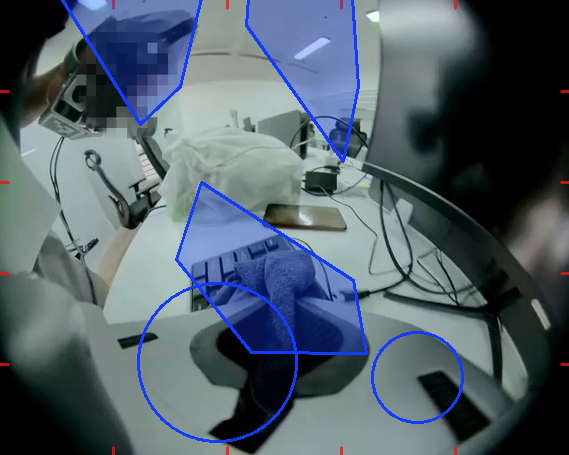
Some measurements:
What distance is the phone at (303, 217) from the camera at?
Maybe 0.251 metres.
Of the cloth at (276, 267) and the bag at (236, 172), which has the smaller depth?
The nearer one is the cloth.
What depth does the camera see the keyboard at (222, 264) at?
Roughly 0.152 metres from the viewpoint.
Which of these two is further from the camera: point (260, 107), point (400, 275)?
My answer is point (260, 107).
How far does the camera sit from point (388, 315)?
It's 0.115 metres away.
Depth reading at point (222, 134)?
Its depth is about 0.227 metres.
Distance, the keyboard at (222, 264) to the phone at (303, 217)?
roughly 0.162 metres
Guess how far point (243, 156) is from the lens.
I'd say 0.207 metres.
